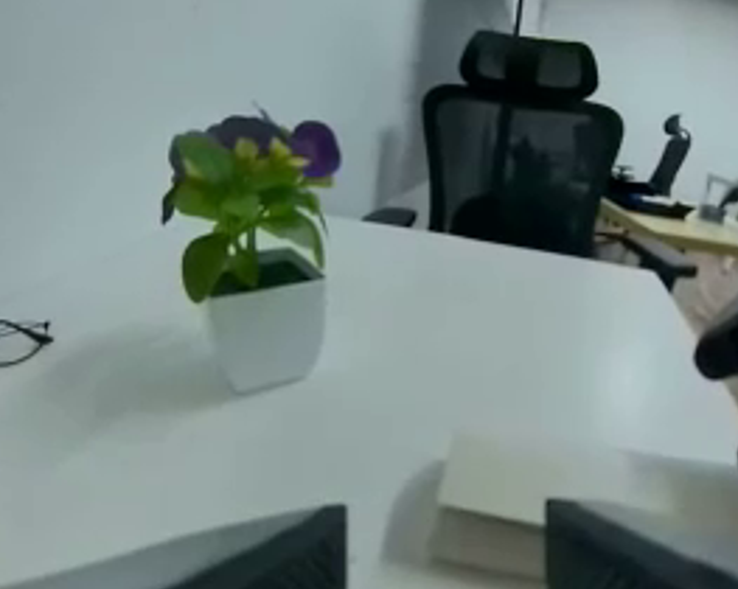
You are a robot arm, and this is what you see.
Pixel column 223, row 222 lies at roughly 21.7 centimetres from the camera.
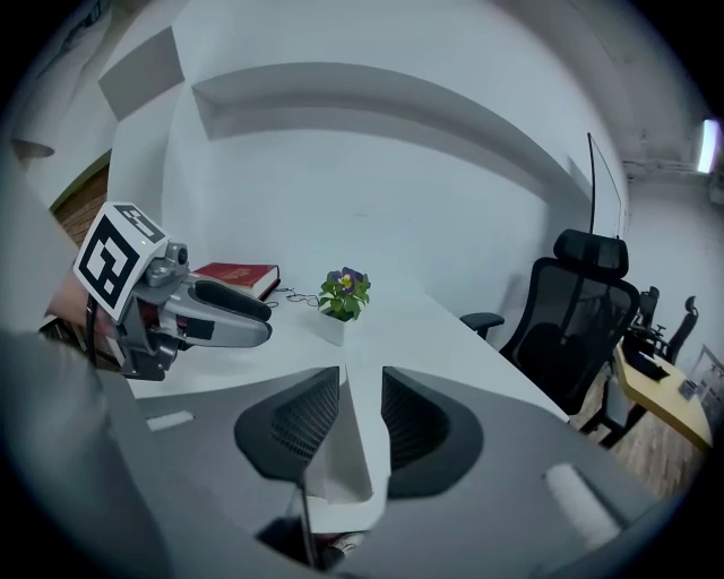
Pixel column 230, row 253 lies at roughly 52.0 centimetres from the camera.
